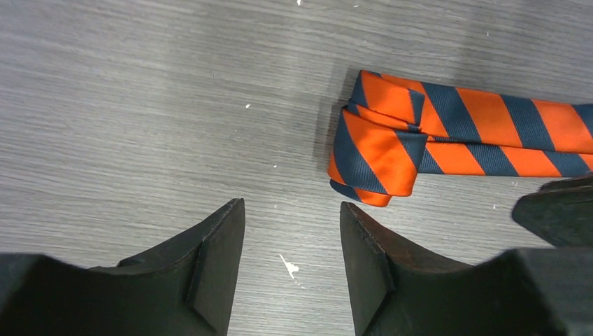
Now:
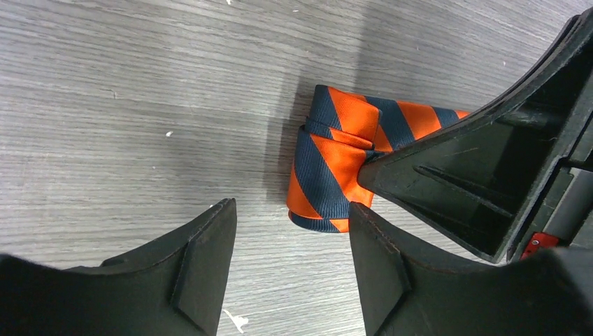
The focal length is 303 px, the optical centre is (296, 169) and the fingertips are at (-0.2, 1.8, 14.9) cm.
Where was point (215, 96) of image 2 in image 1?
[283, 78]
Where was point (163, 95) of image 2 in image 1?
[245, 76]
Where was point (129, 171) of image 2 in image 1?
[219, 131]
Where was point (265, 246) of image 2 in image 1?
[317, 208]
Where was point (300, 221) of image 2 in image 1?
[345, 191]
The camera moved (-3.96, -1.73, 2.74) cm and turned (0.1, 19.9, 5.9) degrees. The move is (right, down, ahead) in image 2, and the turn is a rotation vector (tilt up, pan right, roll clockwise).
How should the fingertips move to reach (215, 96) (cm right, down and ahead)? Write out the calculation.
Same point in image 1: (283, 78)
Lens distortion: small
Without the rotation = (283, 78) rotated by (-0.1, -19.9, -5.9) degrees = (161, 79)
Disparity in x = 161 − 215 = -54 px
Pixels from centre = 161 − 296 = -135 px
Depth = (focal length × move right − pixels from centre × move ahead) / disparity = (303 × (-3.96) − (-135) × 2.74) / (-54) = (-1199.88 − (-369.9)) / (-54) = -829.98 / (-54) = 15.4 cm
Right of the camera = (x − centre x) × depth / focal length = (215 − 296) × 15.4 / 303 = -4.1 cm
Down from the camera = (y − centre y) × depth / focal length = (96 − 169) × 15.4 / 303 = -3.7 cm
From the fingertips = (right, down, depth) − fingertips = (-4.1, -3.7, 15.4) − (-0.2, 1.8, 14.9) = (-3.9, -5.5, 0.5) cm
Between the fingers? no
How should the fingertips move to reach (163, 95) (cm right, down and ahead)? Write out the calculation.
Same point in image 1: (245, 76)
Lens distortion: small
Without the rotation = (245, 76) rotated by (-0.1, -19.9, -5.9) degrees = (114, 76)
Disparity in x = 114 − 163 = -49 px
Pixels from centre = 114 − 296 = -182 px
Depth = (focal length × move right − pixels from centre × move ahead) / disparity = (303 × (-3.96) − (-182) × 2.74) / (-49) = (-1199.88 − (-498.68)) / (-49) = -701.2 / (-49) = 14.3 cm
Right of the camera = (x − centre x) × depth / focal length = (163 − 296) × 14.3 / 303 = -6.3 cm
Down from the camera = (y − centre y) × depth / focal length = (95 − 169) × 14.3 / 303 = -3.5 cm
From the fingertips = (right, down, depth) − fingertips = (-6.3, -3.5, 14.3) − (-0.2, 1.8, 14.9) = (-6.1, -5.3, -0.6) cm
Between the fingers? no
